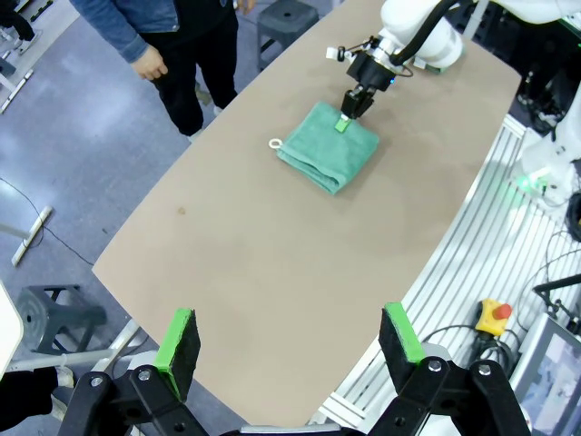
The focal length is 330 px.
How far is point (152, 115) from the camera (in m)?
1.85
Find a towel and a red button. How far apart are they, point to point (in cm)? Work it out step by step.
Towel: pixel (329, 156), depth ≈ 71.5 cm
Red button: pixel (503, 312), depth ≈ 64.6 cm
Gap in the image plane ≈ 54.9 cm
Depth gap = 71.5 - 64.6 = 6.9 cm
Distance = √(gap in the image plane² + depth gap²) = √(54.9² + 6.9²) = 55.3 cm
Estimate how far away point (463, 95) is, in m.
0.76
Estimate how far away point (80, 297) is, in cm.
155.4
